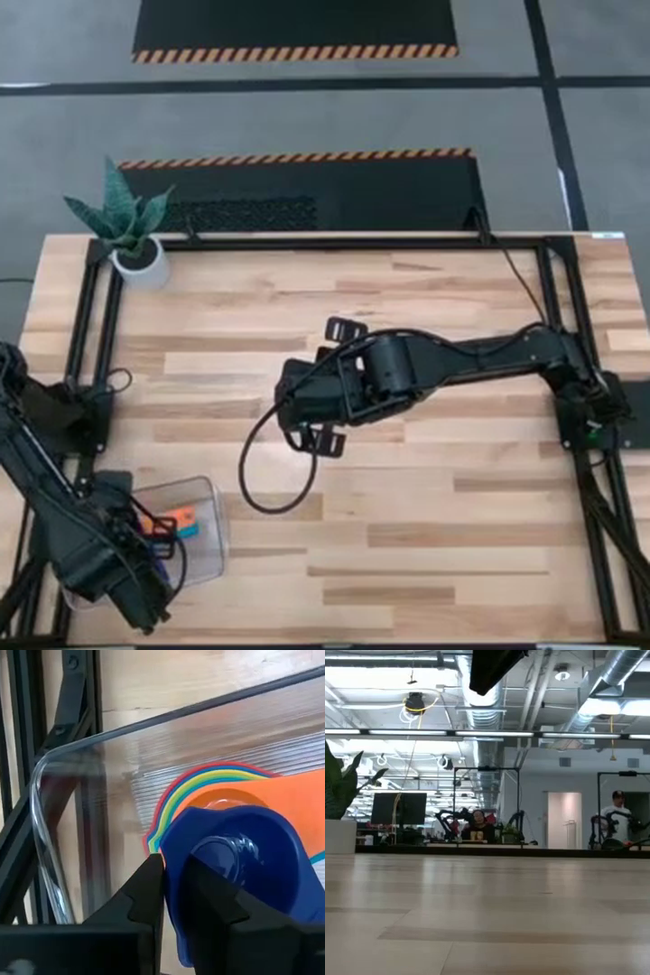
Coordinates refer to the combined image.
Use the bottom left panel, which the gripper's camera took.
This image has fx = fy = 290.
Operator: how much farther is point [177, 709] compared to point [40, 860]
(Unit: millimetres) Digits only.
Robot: 63
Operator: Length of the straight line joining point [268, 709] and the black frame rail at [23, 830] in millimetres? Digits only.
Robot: 182
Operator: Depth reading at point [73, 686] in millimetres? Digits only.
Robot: 213
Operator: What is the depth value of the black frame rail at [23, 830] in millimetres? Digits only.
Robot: 160
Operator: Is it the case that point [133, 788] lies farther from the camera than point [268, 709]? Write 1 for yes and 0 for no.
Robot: 1
